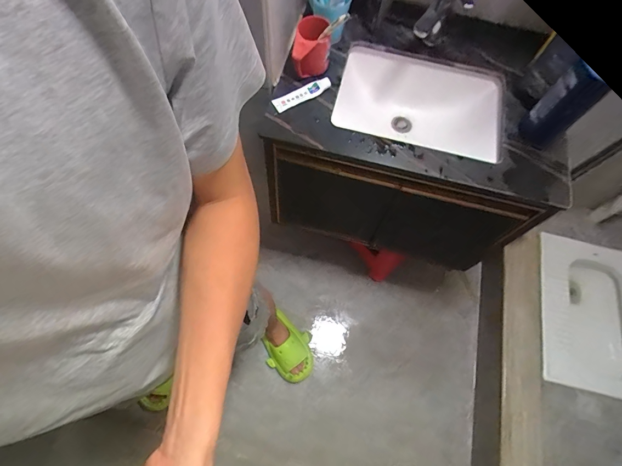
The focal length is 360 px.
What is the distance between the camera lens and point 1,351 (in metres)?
0.250

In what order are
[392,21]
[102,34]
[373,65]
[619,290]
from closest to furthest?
[102,34] → [392,21] → [373,65] → [619,290]

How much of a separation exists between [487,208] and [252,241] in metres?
0.646

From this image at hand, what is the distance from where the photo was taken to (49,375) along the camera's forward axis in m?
0.313

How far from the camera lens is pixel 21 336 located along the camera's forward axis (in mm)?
254

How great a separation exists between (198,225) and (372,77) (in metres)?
0.785

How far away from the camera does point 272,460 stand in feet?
3.947

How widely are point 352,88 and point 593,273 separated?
3.599 feet

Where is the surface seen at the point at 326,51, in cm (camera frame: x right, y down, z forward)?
(3.6, -42.8, 84.1)

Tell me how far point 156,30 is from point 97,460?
4.534ft

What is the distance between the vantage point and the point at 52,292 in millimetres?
243

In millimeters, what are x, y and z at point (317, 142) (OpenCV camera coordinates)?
(14, -204, 798)

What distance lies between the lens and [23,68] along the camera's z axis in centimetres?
16.5

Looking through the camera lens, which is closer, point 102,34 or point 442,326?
point 102,34

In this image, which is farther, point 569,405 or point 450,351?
point 450,351

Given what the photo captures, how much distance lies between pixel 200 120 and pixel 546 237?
1446 mm

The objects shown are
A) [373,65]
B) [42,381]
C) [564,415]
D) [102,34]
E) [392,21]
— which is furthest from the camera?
[564,415]

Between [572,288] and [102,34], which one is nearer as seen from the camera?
[102,34]

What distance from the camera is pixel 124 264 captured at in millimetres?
277

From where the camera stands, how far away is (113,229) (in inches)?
9.76

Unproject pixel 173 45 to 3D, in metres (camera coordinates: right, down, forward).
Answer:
(-0.080, -0.108, 0.206)

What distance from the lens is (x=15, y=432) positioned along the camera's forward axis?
0.326m

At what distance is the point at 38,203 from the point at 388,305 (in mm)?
1303
